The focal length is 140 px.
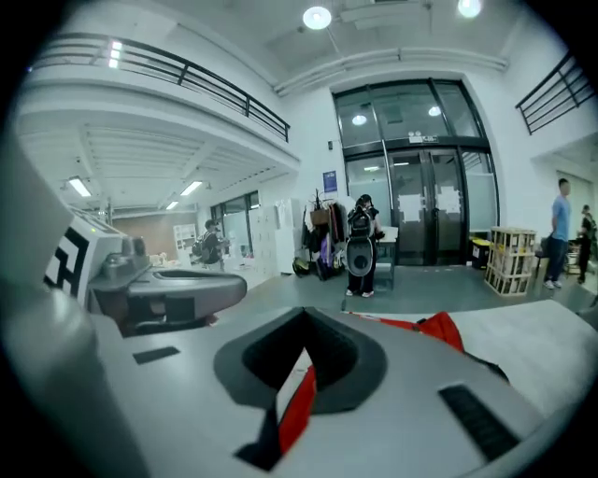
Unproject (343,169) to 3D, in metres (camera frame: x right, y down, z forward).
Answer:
(0.803, -1.451, 2.758)

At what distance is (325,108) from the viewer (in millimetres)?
2639

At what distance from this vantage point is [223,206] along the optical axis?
506.3 cm

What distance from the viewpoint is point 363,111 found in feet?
8.404

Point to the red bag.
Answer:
(437, 330)

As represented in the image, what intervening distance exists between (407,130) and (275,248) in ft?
13.237

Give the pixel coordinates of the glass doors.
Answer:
(415, 219)

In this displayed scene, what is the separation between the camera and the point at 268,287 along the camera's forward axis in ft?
8.621

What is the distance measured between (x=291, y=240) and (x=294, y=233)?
159 mm

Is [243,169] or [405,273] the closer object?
[405,273]

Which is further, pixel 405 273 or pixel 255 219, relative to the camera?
pixel 255 219

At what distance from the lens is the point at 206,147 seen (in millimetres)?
1785

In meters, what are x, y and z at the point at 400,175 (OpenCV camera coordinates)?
(1.975, -1.294, 2.478)

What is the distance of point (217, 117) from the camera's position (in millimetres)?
1342

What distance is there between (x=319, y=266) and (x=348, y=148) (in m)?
2.656

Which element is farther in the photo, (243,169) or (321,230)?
(243,169)

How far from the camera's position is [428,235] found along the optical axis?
2.382 metres

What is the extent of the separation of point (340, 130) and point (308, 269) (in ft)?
10.897

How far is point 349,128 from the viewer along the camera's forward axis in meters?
2.778
